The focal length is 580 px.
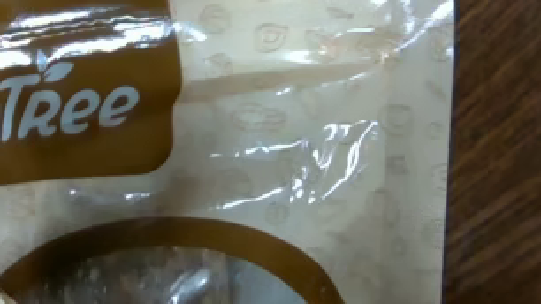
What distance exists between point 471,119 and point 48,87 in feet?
0.222

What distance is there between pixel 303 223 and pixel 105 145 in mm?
35

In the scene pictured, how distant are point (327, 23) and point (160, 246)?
0.149 ft

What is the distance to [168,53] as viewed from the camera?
9.0cm

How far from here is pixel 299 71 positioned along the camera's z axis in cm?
9.1

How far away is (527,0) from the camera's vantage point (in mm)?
86

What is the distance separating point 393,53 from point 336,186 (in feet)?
0.075

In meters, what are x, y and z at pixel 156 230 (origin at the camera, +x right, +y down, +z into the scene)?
(-0.019, 0.013, 0.095)

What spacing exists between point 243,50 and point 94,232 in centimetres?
3.9

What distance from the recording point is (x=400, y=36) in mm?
92

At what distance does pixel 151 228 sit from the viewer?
9.5cm

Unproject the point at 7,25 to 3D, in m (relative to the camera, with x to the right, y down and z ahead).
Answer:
(-0.046, -0.022, 0.095)

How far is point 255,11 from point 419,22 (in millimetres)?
26

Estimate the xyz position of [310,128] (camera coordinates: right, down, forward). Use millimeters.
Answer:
(6, -4, 93)

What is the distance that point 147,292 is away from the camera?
9.6 centimetres

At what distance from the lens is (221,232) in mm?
95

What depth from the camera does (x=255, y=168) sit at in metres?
0.093

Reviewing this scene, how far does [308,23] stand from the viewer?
9.1cm
